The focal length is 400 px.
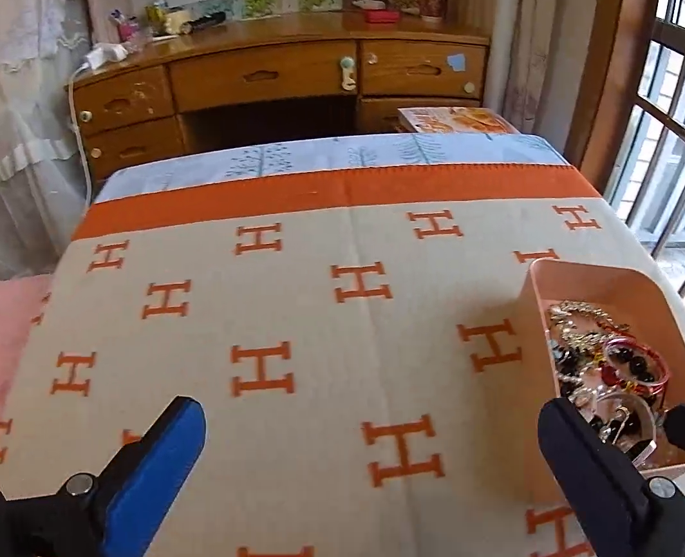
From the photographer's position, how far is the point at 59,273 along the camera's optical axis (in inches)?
14.37

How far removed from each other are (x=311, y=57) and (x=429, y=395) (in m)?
0.898

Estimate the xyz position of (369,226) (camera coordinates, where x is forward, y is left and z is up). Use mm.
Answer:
(387, -27, 51)

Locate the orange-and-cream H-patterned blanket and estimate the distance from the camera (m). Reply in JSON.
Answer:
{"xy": [306, 368], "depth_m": 0.278}

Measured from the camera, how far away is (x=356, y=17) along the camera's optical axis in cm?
103.2

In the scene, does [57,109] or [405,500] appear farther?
[57,109]

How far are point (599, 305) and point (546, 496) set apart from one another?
7.27 inches

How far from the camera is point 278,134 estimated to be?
3.603ft

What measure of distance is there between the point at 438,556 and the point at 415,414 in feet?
0.316

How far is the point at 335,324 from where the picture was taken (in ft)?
0.996

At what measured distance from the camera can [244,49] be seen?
85.3 centimetres

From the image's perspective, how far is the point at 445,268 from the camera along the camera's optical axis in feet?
1.121

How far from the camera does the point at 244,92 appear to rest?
935mm

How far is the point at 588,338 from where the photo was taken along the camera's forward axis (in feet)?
0.829

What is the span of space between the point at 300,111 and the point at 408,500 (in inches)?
40.80

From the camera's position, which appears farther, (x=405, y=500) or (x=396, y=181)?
(x=396, y=181)

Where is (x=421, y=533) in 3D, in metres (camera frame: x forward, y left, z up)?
(0.192, -0.044, -0.147)

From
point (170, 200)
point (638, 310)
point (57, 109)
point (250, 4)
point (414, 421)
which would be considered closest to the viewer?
point (414, 421)
